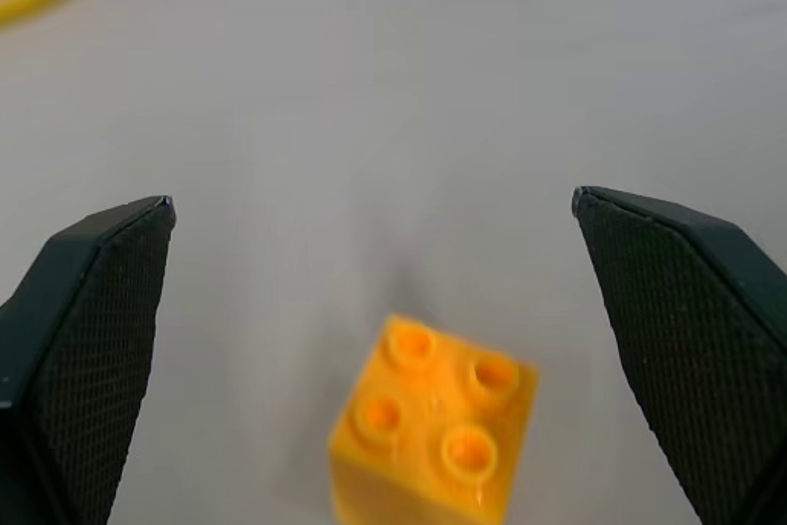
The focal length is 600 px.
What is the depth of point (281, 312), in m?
0.167
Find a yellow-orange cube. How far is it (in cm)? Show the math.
Location: (435, 428)
Endpoints: (344, 411), (514, 475)
Apparent size = sqrt((514 - 344)**2 + (475 - 411)**2) = 182 px
Physical size ~ 3.3 cm
Distance = focal length * physical size / apparent size = 600 * 3.3 / 182 = 10.9 cm
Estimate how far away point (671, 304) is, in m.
0.074
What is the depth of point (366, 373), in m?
0.122
